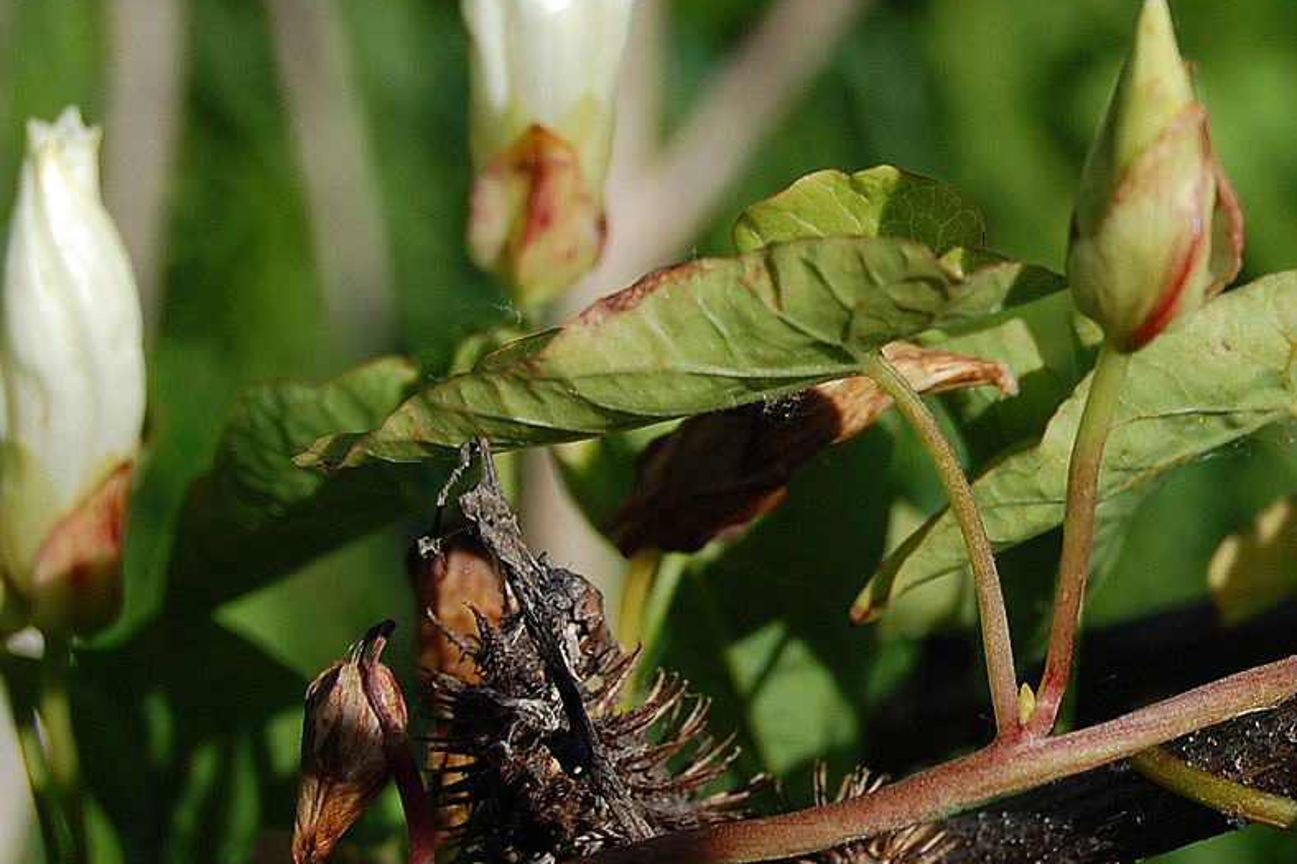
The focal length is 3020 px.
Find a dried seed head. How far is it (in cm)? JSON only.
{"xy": [571, 759], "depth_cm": 21.7}
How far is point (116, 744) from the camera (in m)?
0.266
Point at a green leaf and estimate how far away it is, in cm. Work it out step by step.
Position in the image: (703, 344)
Endpoints: (306, 456), (1050, 274)
Size in the image = sqrt((1050 - 306)^2 + (456 - 274)^2) = 766 px
True size ≈ 5.1 cm
Distance = focal length * true size / size in the image = 3020 * 5.1 / 766 = 20.1 cm
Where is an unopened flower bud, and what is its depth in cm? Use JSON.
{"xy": [543, 18], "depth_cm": 25.7}
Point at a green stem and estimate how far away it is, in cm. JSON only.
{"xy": [825, 817], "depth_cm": 20.9}
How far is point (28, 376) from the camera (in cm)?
24.7
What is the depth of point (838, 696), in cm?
26.4
